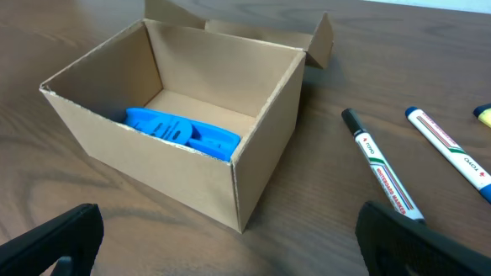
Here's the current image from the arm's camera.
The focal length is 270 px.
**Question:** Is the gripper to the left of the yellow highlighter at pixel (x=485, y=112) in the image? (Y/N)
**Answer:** Y

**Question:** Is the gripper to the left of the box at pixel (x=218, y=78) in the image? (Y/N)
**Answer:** N

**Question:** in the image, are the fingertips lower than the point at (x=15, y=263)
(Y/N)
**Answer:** N

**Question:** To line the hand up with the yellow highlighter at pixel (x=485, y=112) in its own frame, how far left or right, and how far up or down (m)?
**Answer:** right by 0.27m; down by 0.04m

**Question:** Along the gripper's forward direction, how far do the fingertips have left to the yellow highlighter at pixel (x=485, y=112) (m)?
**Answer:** 0.19m

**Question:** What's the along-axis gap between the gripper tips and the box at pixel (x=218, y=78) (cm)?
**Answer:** 23cm

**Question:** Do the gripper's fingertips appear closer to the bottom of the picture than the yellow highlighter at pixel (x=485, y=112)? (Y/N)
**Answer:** Y

